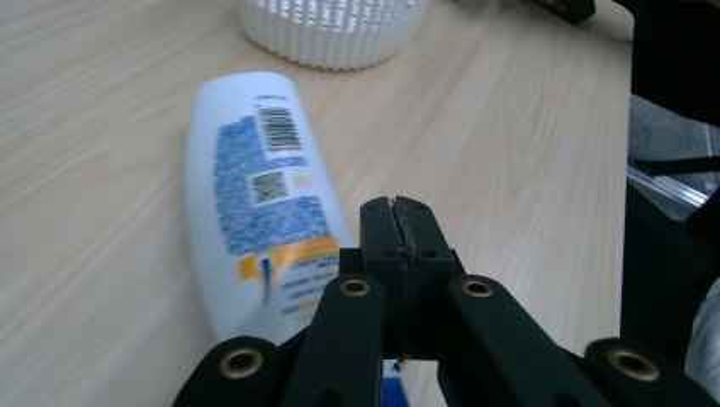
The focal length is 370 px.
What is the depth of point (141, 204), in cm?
16.6
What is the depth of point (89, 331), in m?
0.135
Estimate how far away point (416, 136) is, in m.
0.228
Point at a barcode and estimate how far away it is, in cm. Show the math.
Position in the image: (275, 117)
Endpoints: (264, 133), (294, 124)
Size in pixels = √((294 - 264)² + (133 - 124)²) = 31 px
Real size ≈ 1.4 cm
Depth = focal length × real size / size in pixels = 370 × 1.4 / 31 = 16.7 cm
